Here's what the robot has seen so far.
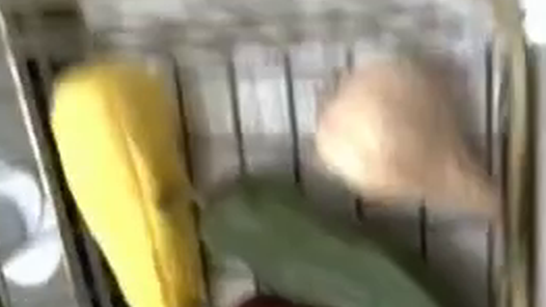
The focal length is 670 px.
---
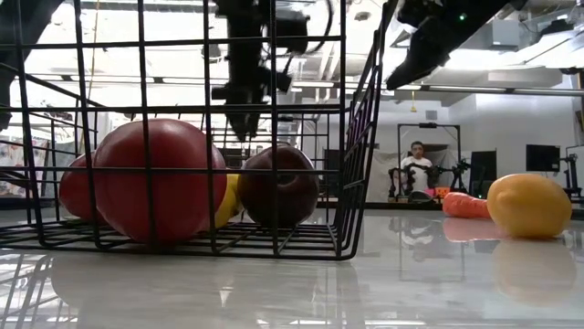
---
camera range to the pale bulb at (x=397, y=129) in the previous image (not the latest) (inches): 8
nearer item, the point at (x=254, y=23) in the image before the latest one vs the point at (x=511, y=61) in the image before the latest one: point at (x=511, y=61) in the image before the latest one
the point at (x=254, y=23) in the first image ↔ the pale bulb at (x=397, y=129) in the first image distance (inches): 3
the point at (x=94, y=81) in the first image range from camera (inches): 11
